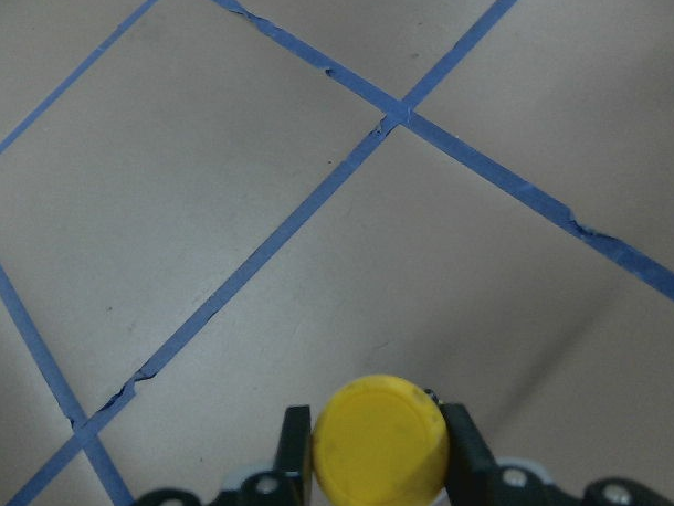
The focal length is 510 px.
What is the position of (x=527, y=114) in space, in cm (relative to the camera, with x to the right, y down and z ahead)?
(9.6, -7.0, 25.5)

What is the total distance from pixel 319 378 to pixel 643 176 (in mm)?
173

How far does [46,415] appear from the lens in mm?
285

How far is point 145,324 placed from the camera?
28.6 centimetres

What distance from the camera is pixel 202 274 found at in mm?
285

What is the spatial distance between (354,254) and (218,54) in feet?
0.610

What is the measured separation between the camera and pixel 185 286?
0.286 m

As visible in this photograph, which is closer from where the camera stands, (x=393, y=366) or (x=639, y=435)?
(x=639, y=435)

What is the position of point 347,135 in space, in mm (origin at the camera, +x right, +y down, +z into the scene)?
(6, -66, 287)

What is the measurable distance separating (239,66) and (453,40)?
0.457 feet

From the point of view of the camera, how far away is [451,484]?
0.142m

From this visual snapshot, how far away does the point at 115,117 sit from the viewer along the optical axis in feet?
1.178

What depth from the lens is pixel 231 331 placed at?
266 millimetres

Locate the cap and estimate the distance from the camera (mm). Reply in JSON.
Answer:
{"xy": [382, 442], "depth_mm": 140}

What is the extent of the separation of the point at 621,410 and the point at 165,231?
0.250 metres

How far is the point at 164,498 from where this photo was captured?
0.343 feet

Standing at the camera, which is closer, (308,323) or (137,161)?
(308,323)

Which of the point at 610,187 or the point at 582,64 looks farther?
the point at 582,64
